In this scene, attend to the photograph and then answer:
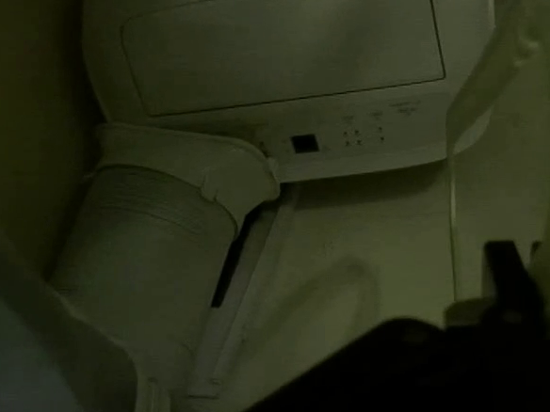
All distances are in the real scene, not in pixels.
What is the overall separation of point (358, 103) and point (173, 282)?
25.1cm

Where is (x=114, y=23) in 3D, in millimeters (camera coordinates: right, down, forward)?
(-153, -179, 719)

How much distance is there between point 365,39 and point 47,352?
0.421m

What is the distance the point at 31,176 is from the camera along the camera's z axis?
72.0 centimetres

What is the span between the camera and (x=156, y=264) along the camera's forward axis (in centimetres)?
67.6

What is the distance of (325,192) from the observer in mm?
896

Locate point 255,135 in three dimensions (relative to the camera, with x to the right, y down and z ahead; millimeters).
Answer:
(-18, -74, 741)

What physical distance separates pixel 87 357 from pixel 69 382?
0.087ft

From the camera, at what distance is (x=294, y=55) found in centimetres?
68.1

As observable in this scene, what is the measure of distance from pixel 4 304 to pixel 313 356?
41.8cm

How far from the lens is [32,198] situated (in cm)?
72.5

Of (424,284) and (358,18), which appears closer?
(358,18)

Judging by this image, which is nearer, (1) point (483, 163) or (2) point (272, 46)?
(2) point (272, 46)

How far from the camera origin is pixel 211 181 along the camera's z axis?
706mm

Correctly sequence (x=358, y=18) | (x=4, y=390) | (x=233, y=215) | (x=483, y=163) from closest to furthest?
(x=4, y=390)
(x=358, y=18)
(x=233, y=215)
(x=483, y=163)

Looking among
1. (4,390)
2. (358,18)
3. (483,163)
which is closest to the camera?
(4,390)

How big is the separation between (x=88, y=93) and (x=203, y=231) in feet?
0.750

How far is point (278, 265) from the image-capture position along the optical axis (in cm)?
83.1

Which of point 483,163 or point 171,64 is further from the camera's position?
point 483,163

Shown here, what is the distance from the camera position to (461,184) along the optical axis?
0.839 m

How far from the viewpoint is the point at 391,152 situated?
2.407 ft

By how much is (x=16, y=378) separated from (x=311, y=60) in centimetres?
43.0

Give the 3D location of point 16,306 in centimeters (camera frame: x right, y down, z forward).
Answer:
(-12.2, 4.8, 36.3)
